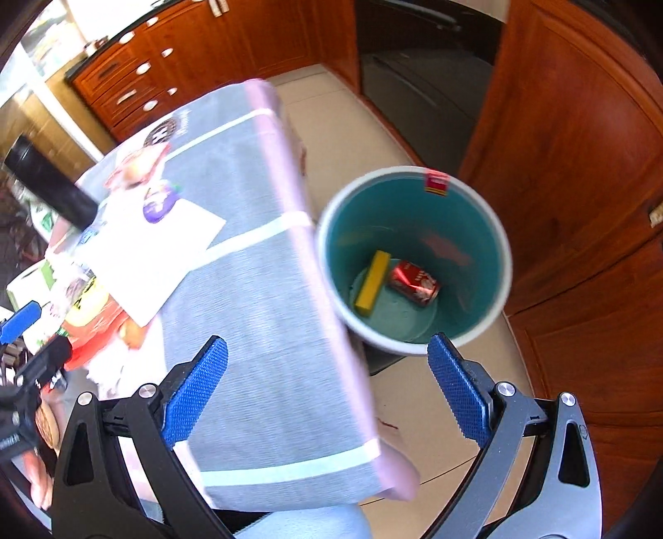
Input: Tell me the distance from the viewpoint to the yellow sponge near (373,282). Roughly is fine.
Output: 44 cm.
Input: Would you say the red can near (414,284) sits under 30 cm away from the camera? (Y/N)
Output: N.
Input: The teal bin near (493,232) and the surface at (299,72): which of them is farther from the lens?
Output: The surface at (299,72).
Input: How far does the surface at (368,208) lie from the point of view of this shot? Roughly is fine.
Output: 36 cm.
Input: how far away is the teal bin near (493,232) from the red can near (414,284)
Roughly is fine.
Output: 21 cm.
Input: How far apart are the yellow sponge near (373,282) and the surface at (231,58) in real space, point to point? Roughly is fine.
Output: 131 cm.
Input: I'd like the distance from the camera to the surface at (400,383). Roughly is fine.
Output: 60 cm.
